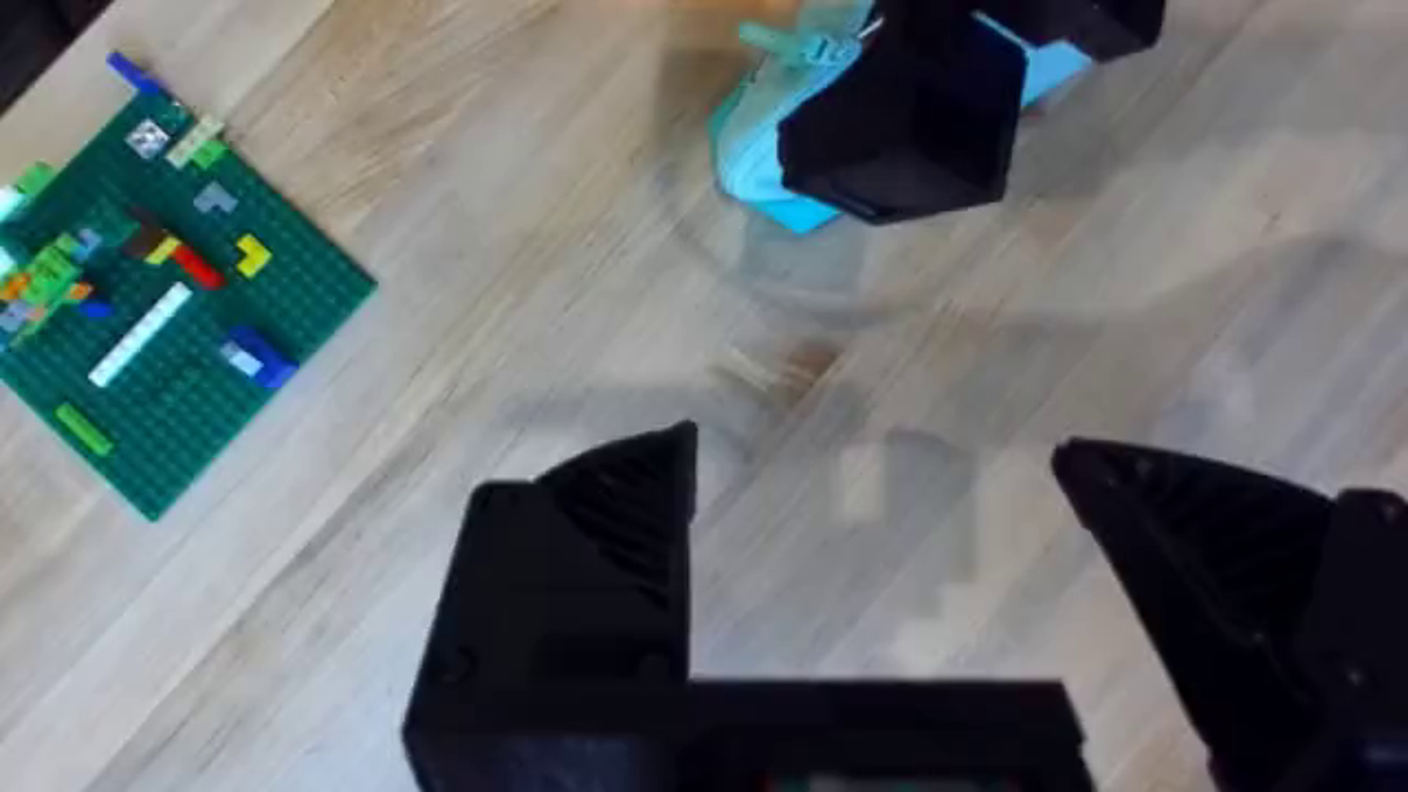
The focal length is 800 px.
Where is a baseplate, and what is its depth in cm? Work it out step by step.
Location: (179, 403)
Opposite edges: (39, 416), (261, 181)
Size in the image = √((261 − 39)² + (416 − 181)²) = 323 px
Actual size ≈ 15.9 cm
Distance = focal length × actual size ÷ size in the image = 800 × 15.9 ÷ 323 = 39.4 cm
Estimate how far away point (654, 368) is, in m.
0.400
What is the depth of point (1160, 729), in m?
0.381
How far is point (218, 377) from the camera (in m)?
0.398
